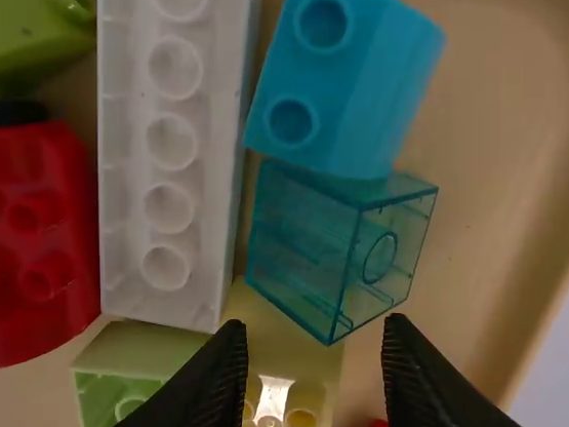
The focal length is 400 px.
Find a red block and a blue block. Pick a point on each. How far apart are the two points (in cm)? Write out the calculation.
Red block: at (37, 202), depth ~ 8.9 cm
Blue block: at (352, 59), depth ~ 6.6 cm
Gap across the image ~ 7.3 cm
Depth gap = 8.9 - 6.6 = 2.3 cm
Straight-line distance = sqrt(gap across the image**2 + depth gap**2) = sqrt(7.3**2 + 2.3**2) = 7.7 cm
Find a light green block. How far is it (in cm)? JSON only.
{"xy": [35, 25], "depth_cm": 7.8}
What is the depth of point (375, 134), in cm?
7.4
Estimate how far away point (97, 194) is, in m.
0.101
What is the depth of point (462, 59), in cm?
9.1
